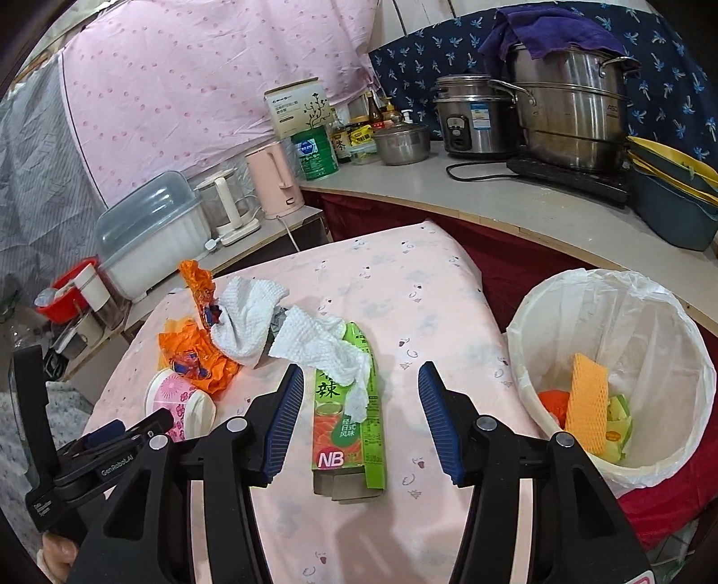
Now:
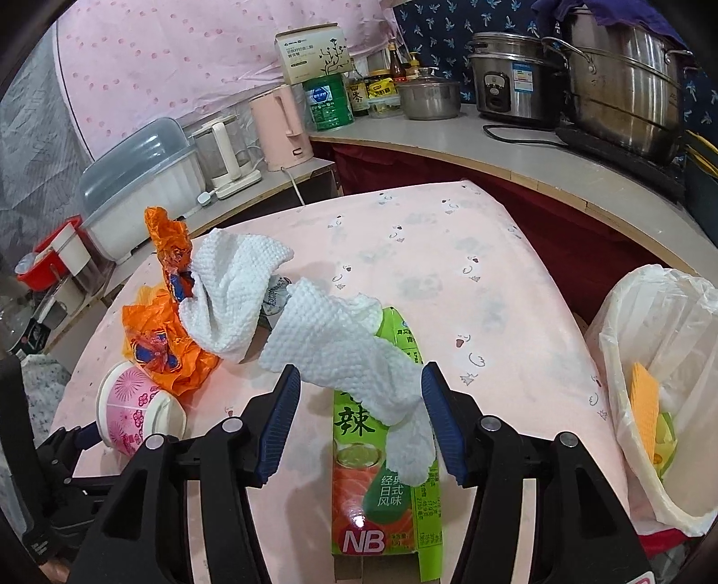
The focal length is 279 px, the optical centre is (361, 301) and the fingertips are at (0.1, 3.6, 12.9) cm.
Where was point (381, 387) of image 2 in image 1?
[339, 364]
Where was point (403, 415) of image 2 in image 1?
[351, 378]
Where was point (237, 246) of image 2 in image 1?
[251, 287]
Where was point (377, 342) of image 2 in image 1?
[339, 342]
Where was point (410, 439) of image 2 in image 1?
[356, 393]
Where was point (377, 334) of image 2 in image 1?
[342, 338]
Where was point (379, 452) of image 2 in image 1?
[342, 406]
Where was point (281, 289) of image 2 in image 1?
[282, 315]
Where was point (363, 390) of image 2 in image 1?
[329, 367]
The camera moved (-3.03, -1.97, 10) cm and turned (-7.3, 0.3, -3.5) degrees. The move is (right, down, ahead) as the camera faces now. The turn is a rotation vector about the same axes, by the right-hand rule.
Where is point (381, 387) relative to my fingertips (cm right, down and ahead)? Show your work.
Same point in image 1: (339, 364)
Lens distortion: small
With the camera's turn undone = (339, 364) rotated by (7.3, -0.3, 3.5) degrees = (335, 326)
Parallax in y = 326 − 387 = -61 px
Pixels from centre = 326 − 301 = 25 px
Depth = (focal length × move down − pixels from centre × move ahead) ÷ parallax = (279 × (-1.97) − 25 × 10) ÷ (-61) = (-549.63 − 250) ÷ (-61) = -799.63 ÷ (-61) = 13.1 cm
Right of the camera = (x − centre x) × depth ÷ focal length = (381 − 361) × 13.1 ÷ 279 = 0.9 cm
Down from the camera = (y − centre y) × depth ÷ focal length = (387 − 301) × 13.1 ÷ 279 = 4.0 cm
From the fingertips = (right, down, depth) − fingertips = (0.9, 4.0, 13.1) − (0.1, 3.6, 12.9) = (0.8, 0.4, 0.2) cm
Between the fingers? yes
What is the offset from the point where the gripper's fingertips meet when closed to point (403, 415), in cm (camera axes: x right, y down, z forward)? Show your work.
Same point in image 1: (351, 378)
Lens distortion: too large to triangulate
Depth ≈ 12.2 cm
Right of the camera ≈ 2.0 cm
Down from the camera ≈ 5.3 cm
From the fingertips = (right, down, depth) − fingertips = (2.0, 5.3, 12.2) − (0.1, 3.6, 12.9) = (1.9, 1.7, -0.7) cm
Between the fingers? maybe
